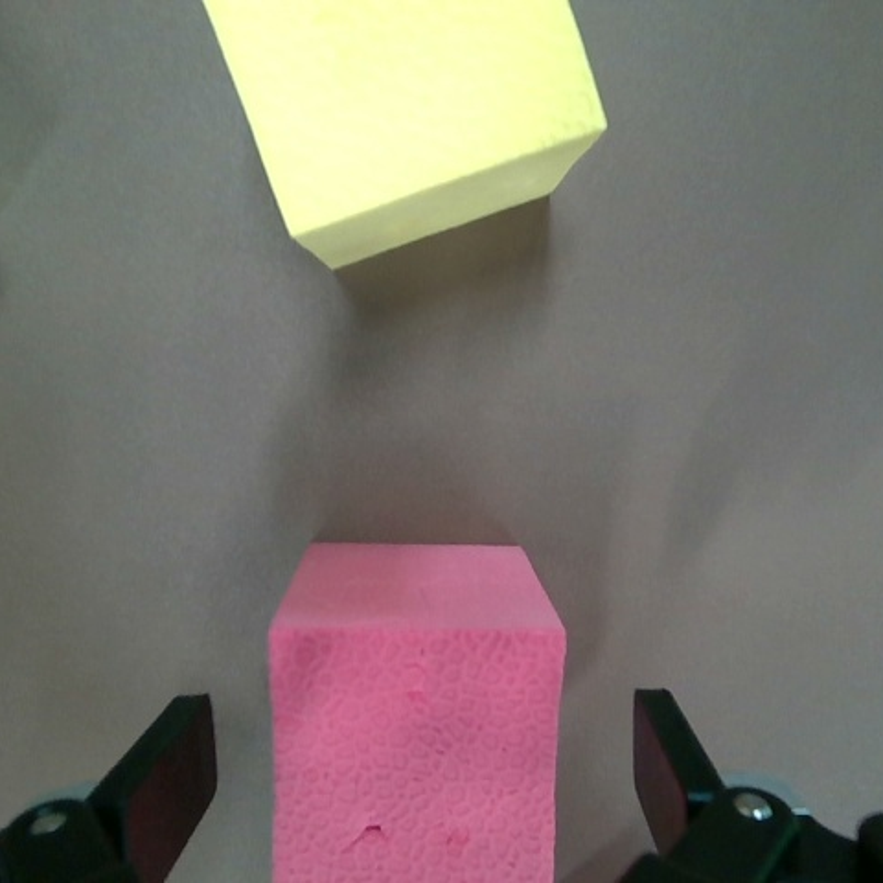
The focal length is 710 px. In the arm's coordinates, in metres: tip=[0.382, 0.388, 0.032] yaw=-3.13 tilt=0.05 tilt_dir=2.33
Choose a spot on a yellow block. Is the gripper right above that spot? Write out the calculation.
Yellow block: at (407, 118)
Where the gripper would land: (424, 703)
Error right in the picture ≈ 0.000 m
Error up in the picture ≈ 0.121 m
Picture right, in the arm's axes = (cos(yaw), sin(yaw)) = (cos(-3.13), sin(-3.13)) = (-1.000, -0.012)
Picture up, in the arm's axes = (-sin(yaw), cos(yaw)) = (0.012, -1.000)
Move = error right × picture right + error up × picture up = 0.000 × (-1.000, -0.012) + 0.121 × (0.012, -1.000) = (0.001, -0.121) m
Target = tip + move = (0.382, 0.388) + (0.001, -0.121) = (0.383, 0.267) m
Length of the move = √(0.001² + (-0.121)²) = 0.121 m
Lined up (within 0.02 m)? 0.121 ≥ 0.02, so no
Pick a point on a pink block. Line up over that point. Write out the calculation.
Pink block: at (420, 653)
Where the gripper would land: (424, 703)
Error right in the picture ≈ 0.000 m
Error up in the picture ≈ 0.024 m
Picture right, in the arm's axes = (cos(yaw), sin(yaw)) = (cos(-3.13), sin(-3.13)) = (-1.000, -0.012)
Picture up, in the arm's axes = (-sin(yaw), cos(yaw)) = (0.012, -1.000)
Move = error right × picture right + error up × picture up = 0.000 × (-1.000, -0.012) + 0.024 × (0.012, -1.000) = (0.000, -0.024) m
Target = tip + move = (0.382, 0.388) + (0.000, -0.024) = (0.382, 0.364) m
Length of the move = √(0.000² + (-0.024)²) = 0.024 m
Lined up before moving (within 0.02 m)? 0.024 ≥ 0.02, so no
